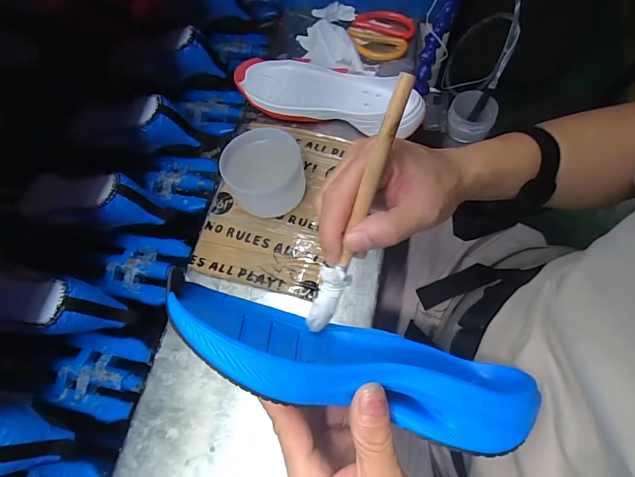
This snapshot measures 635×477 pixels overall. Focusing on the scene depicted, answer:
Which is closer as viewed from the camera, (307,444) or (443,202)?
(307,444)

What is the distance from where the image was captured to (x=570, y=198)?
0.340 m

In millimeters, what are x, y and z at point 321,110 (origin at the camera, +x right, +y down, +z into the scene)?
(6, -182, 529)

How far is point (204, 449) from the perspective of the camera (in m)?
0.382

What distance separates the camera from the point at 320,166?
19.98 inches

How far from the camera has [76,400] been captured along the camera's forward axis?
453mm

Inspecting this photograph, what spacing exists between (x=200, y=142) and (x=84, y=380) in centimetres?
35.8

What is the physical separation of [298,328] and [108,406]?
31.9 cm

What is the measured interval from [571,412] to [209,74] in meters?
0.648

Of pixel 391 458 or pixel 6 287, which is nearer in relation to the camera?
pixel 391 458

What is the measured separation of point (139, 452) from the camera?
390mm

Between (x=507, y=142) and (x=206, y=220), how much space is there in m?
0.359

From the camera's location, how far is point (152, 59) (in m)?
0.628

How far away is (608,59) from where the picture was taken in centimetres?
117.3

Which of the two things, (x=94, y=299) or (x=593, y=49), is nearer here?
(x=94, y=299)

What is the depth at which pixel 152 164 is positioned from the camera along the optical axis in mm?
606

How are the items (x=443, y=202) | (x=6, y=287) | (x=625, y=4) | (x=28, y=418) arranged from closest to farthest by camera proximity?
(x=443, y=202) < (x=28, y=418) < (x=6, y=287) < (x=625, y=4)

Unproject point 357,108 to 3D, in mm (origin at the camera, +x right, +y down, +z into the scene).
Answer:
(57, -187, 537)

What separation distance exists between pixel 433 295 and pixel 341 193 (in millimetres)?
333

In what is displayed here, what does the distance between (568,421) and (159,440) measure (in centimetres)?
37.4

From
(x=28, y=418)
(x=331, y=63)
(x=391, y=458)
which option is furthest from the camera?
(x=331, y=63)

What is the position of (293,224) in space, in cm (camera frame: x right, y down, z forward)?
(-3.0, -1.8, 47.4)

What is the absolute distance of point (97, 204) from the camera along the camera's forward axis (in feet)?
1.523
